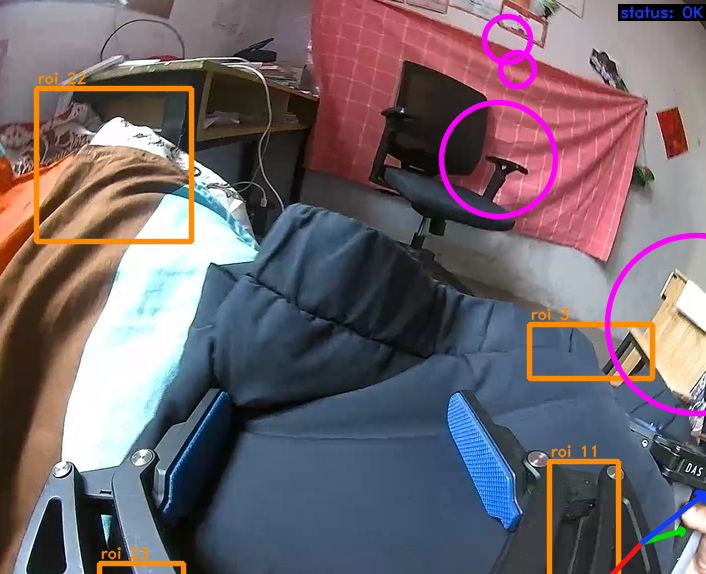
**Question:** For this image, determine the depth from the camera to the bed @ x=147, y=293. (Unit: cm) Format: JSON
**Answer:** {"answer_cm": 15.5}

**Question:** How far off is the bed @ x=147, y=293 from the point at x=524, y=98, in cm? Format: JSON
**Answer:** {"answer_cm": 168.0}

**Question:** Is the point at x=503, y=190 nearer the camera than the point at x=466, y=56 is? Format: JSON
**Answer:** {"answer": false}

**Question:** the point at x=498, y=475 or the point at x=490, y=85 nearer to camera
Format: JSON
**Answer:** {"answer": "point at x=498, y=475"}

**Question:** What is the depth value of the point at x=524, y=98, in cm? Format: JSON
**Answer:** {"answer_cm": 115.6}

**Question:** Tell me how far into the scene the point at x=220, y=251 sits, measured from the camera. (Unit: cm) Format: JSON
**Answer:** {"answer_cm": 20.6}

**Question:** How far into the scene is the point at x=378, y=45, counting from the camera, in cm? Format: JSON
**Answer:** {"answer_cm": 110.7}

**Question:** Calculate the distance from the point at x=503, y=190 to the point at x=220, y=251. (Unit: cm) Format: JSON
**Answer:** {"answer_cm": 155.5}

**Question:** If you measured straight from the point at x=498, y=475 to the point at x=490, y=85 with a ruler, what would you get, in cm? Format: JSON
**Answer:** {"answer_cm": 161.3}

